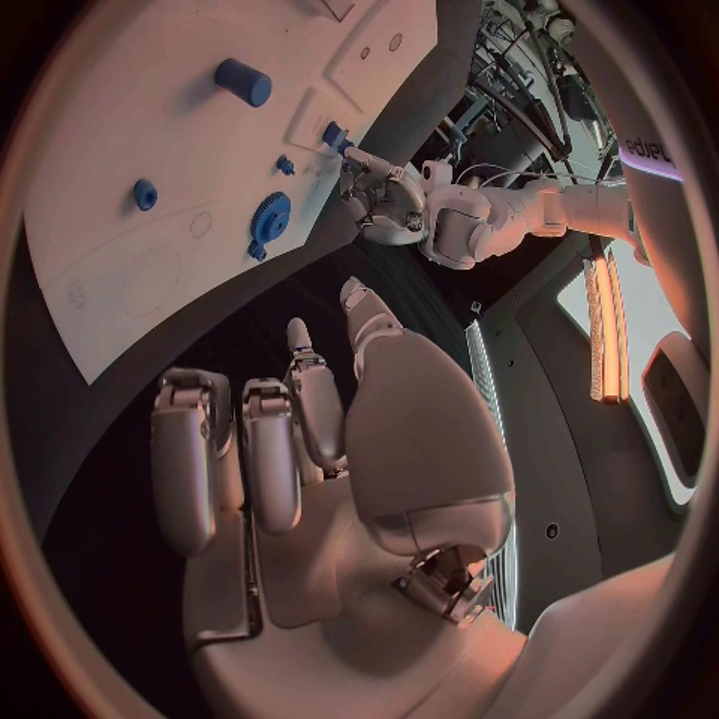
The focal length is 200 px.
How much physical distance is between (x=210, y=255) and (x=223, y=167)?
0.279 feet

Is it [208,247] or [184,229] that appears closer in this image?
[184,229]

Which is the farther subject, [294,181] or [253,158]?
[294,181]

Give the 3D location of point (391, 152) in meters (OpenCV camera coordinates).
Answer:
(0.092, -0.404, 0.390)

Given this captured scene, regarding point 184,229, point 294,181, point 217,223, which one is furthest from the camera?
point 294,181

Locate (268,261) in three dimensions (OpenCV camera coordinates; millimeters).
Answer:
(-148, -137, 321)

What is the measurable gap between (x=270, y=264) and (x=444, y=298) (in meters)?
2.922

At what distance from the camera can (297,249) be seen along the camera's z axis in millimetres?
394

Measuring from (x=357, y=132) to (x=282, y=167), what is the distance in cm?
15.0

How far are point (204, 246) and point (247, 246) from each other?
0.077 m

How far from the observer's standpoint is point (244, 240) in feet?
0.716

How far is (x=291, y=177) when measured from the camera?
8.09 inches

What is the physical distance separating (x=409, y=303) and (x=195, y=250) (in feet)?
5.373

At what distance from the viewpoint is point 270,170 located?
168mm

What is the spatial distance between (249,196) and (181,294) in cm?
11.2

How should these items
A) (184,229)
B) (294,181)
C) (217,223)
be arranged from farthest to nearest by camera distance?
(294,181) > (217,223) > (184,229)

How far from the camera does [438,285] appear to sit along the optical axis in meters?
2.704

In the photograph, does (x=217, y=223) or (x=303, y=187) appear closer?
(x=217, y=223)

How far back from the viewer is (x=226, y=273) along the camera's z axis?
0.749 feet

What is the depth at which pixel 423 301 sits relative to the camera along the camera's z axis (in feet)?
6.453

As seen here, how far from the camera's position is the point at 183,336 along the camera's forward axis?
0.728 ft

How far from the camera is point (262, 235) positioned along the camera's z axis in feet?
0.736

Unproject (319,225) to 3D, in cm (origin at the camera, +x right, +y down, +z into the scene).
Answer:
(-7.3, -23.1, 39.6)
